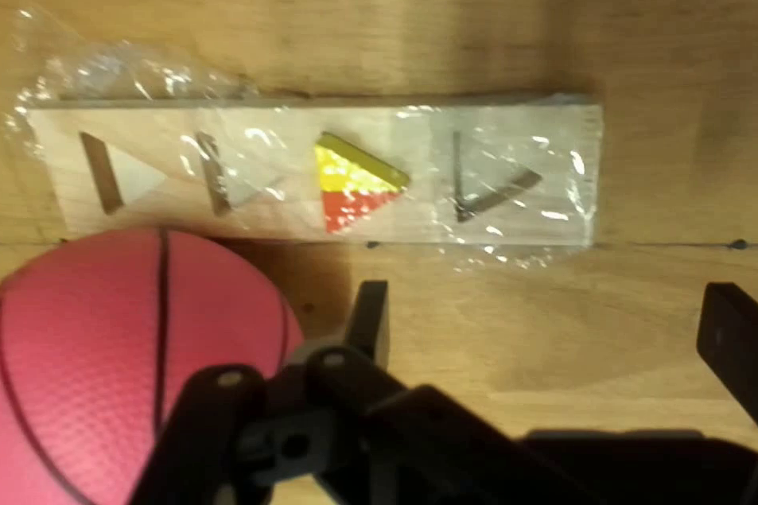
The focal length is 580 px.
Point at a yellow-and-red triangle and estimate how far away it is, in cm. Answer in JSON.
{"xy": [355, 186], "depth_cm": 20.5}
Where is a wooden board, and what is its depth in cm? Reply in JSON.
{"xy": [296, 211], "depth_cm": 22.7}
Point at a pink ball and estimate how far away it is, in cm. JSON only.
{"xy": [84, 345], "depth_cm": 17.2}
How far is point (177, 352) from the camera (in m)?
0.18
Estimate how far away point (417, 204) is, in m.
0.22
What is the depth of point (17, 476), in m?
0.16
